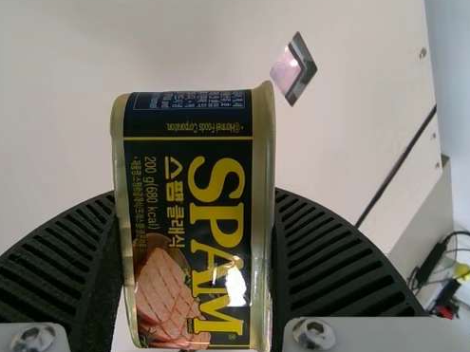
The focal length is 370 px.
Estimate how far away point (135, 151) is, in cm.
10.7
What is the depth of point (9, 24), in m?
0.205
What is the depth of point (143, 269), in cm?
11.6
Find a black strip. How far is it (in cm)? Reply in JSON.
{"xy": [429, 117], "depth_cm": 68.0}
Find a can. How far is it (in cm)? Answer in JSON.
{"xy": [193, 151], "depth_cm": 10.7}
